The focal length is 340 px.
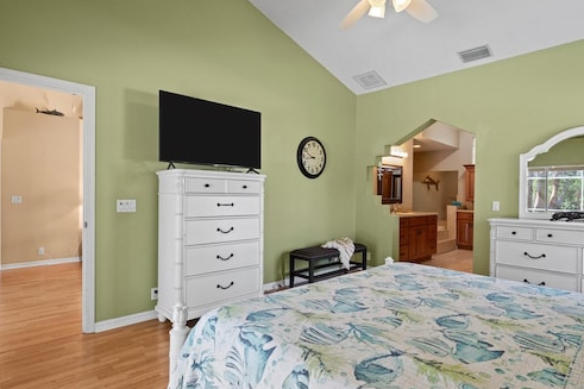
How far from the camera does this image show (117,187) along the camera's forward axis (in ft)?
10.1

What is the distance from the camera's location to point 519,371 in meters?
1.03

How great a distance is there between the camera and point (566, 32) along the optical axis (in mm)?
3336

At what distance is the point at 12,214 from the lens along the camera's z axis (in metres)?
5.41

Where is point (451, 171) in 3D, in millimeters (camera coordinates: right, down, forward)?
(4346, -613, 9109)

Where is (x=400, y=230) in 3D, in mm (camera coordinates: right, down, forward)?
(1698, 561, 5250)

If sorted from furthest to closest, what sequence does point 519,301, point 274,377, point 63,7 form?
point 63,7 → point 519,301 → point 274,377

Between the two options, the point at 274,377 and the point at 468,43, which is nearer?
the point at 274,377

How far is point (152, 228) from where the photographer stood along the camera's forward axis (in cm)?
328

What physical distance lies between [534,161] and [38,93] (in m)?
6.79

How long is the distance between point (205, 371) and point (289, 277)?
2894 mm

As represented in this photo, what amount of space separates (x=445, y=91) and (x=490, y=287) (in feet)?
10.3

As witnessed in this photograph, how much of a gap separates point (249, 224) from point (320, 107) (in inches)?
86.9

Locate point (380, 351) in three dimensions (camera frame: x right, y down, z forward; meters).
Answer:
(0.30, 0.54, 1.15)

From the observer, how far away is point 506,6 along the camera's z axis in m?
3.19

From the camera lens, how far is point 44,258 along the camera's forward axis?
5.66 meters

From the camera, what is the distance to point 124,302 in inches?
123

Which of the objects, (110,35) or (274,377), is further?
(110,35)

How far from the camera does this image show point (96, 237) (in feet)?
9.73

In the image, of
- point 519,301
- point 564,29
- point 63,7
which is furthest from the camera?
point 564,29

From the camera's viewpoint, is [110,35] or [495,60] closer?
[110,35]

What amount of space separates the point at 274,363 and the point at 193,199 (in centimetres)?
202

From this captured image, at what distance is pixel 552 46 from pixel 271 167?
331cm
